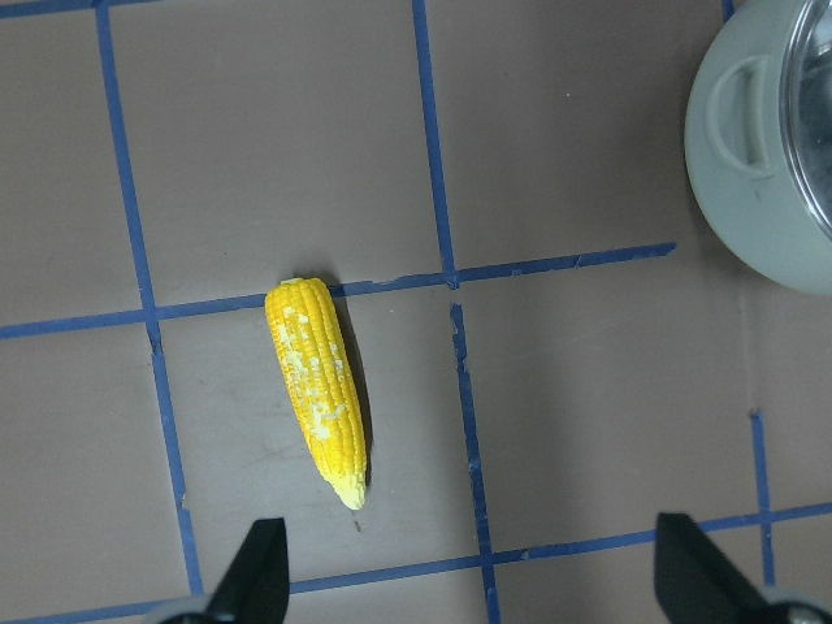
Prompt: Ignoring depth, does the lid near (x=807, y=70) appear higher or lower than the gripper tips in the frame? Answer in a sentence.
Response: In the frame, the lid near (x=807, y=70) appears higher than the gripper tips.

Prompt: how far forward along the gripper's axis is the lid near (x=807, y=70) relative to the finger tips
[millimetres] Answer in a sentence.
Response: The remaining forward travel before the fingers are even with the lid near (x=807, y=70) is 233 millimetres.

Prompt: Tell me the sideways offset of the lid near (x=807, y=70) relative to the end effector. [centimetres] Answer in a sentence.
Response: I need to move sideways to line up with the lid near (x=807, y=70), and the move is 22.5 centimetres right.

